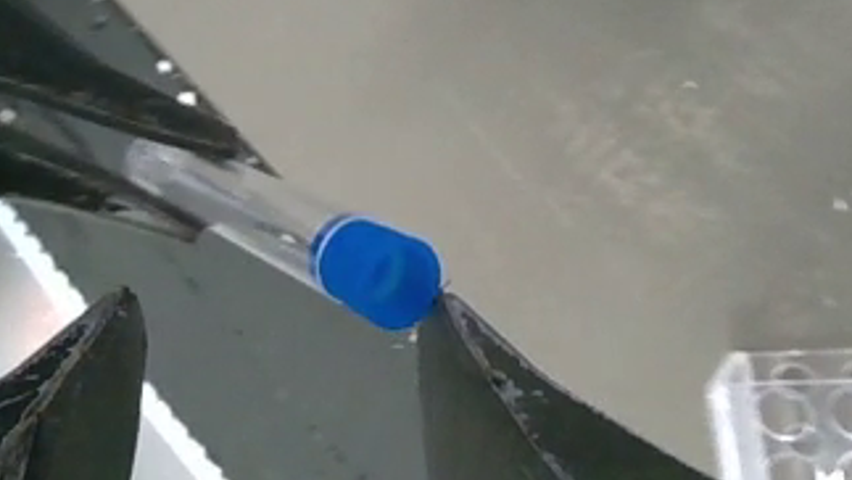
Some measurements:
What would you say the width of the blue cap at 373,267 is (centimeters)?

The blue cap at 373,267: about 1.2 cm.

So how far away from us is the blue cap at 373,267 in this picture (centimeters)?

The depth is 14.0 cm.

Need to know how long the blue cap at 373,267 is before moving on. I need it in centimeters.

1.9 cm.

